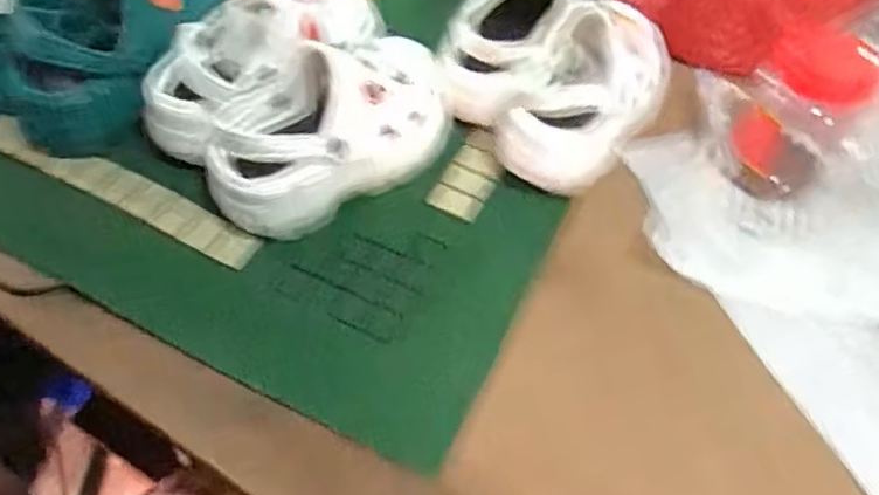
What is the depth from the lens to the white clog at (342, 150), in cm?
64.3
